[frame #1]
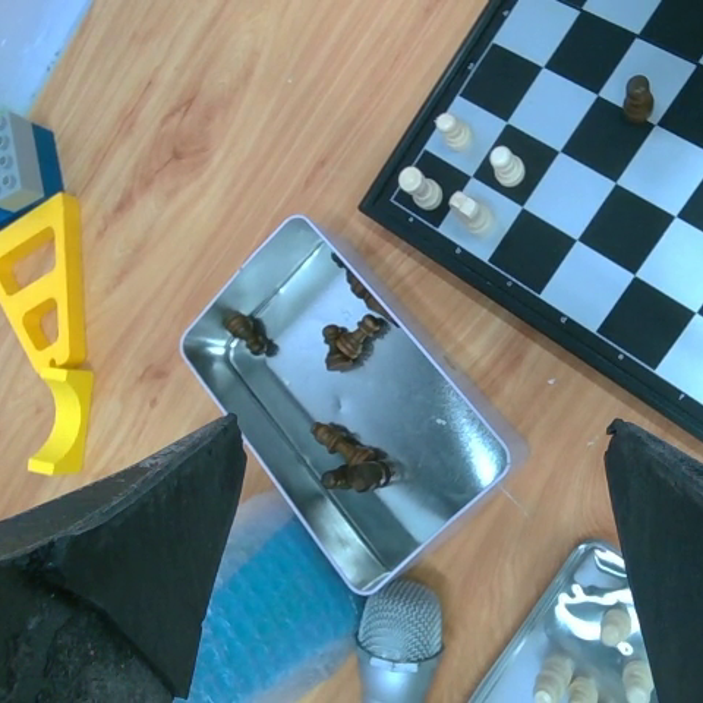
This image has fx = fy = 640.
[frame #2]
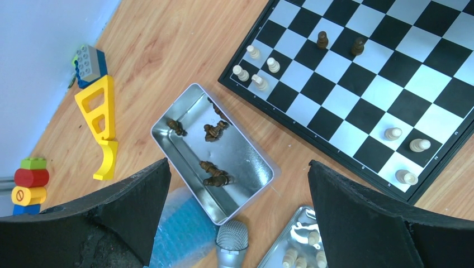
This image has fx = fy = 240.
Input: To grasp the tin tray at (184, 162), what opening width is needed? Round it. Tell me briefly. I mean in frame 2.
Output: Around 12 cm, I'd say.
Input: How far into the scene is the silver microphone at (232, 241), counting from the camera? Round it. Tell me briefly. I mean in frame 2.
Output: Approximately 34 cm.
